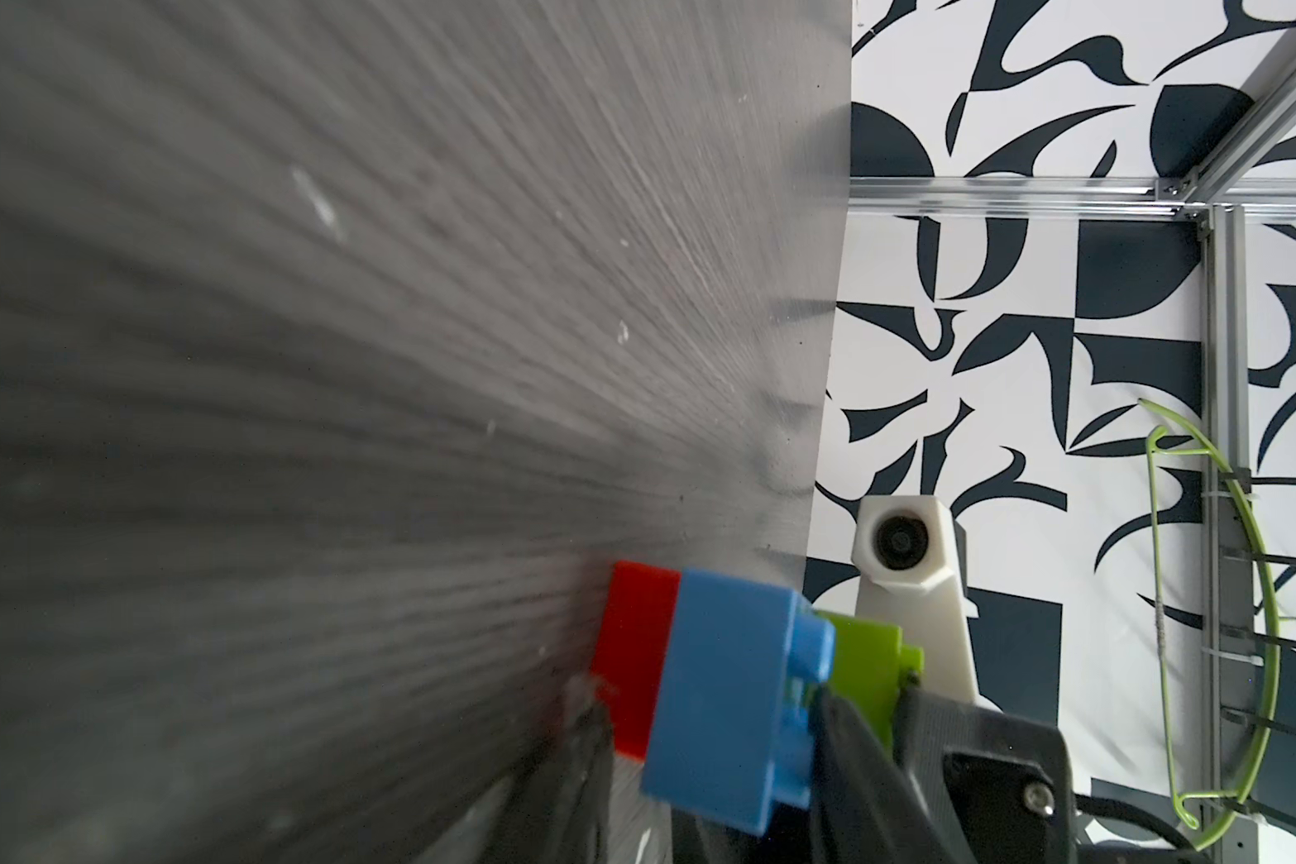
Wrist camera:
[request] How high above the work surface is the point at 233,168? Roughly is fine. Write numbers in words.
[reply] zero millimetres
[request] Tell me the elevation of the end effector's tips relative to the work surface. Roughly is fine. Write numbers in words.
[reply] twenty-three millimetres
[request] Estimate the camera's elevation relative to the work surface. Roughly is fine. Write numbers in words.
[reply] forty-two millimetres
